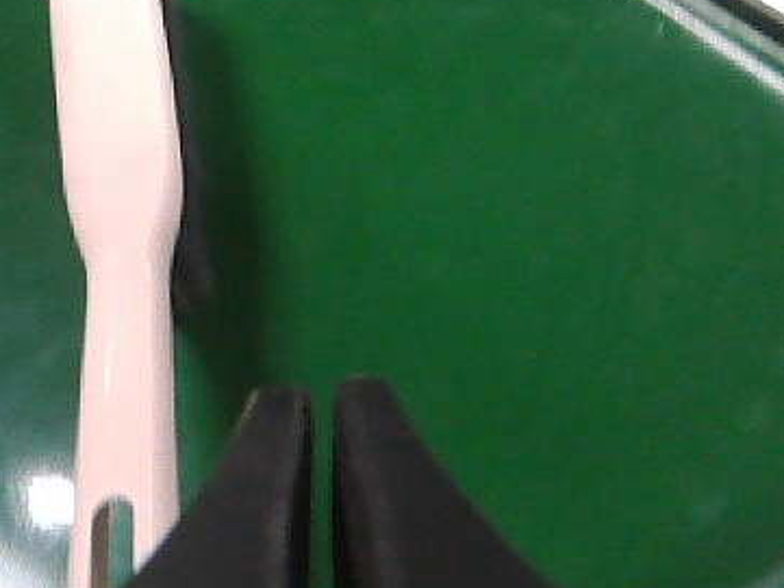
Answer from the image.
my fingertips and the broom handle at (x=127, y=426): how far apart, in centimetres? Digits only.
15.1

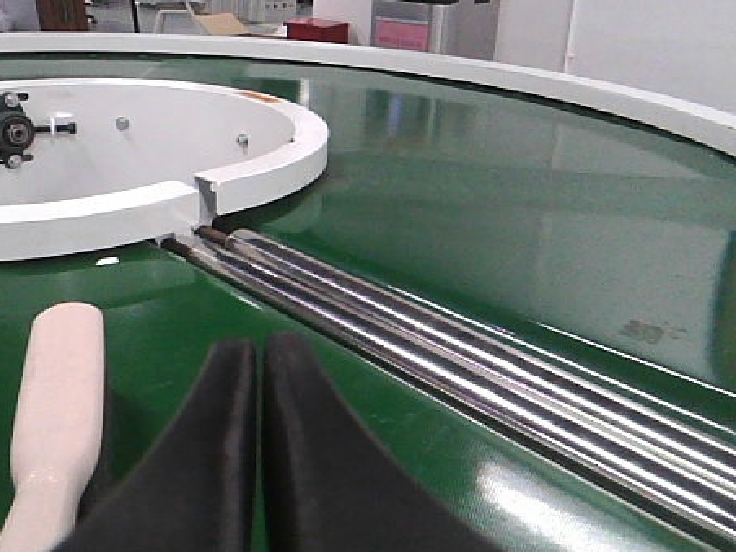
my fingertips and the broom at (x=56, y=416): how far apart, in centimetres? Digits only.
24.1

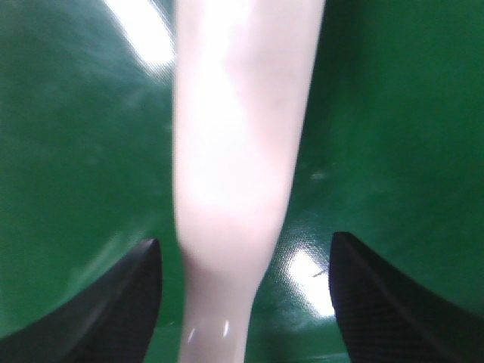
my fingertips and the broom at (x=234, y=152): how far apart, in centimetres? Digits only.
3.6

